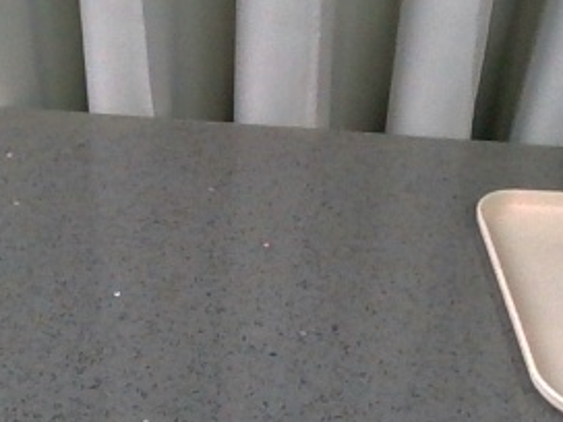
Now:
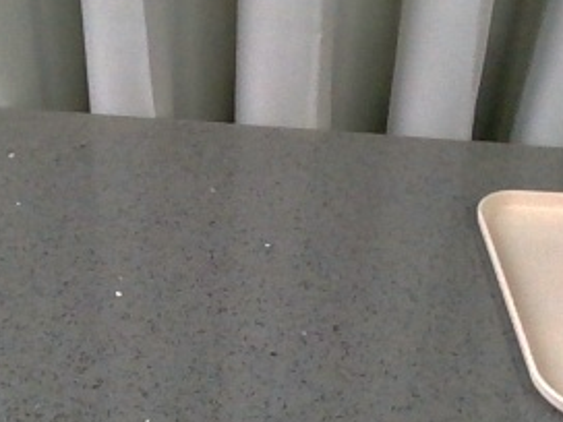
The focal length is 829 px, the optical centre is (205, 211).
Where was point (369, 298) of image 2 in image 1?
[368, 298]
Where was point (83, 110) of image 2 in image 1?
[82, 109]
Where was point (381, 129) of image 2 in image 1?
[380, 128]
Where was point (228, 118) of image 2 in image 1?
[227, 118]
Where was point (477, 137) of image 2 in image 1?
[476, 136]
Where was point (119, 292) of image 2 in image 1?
[117, 292]
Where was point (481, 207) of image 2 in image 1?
[480, 207]
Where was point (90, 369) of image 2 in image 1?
[88, 369]
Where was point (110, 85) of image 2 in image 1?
[109, 85]
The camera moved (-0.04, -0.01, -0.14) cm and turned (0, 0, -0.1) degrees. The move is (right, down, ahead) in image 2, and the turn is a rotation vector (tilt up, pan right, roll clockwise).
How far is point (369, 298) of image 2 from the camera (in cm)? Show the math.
Match in image 1: (368, 298)
Lens distortion: small
Without the rotation = (368, 298) rotated by (0, 0, 0.1) degrees = (368, 298)
Disparity in x = 368 - 369 = -1 px, too small to triangulate
Depth by eye ≈ 50.7 cm
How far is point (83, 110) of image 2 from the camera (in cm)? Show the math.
Match in image 1: (82, 109)
Lens distortion: small
Without the rotation = (82, 109) rotated by (0, 0, 0.1) degrees = (82, 109)
Disparity in x = 82 - 83 = -1 px, too small to triangulate
Depth by eye ≈ 76.0 cm
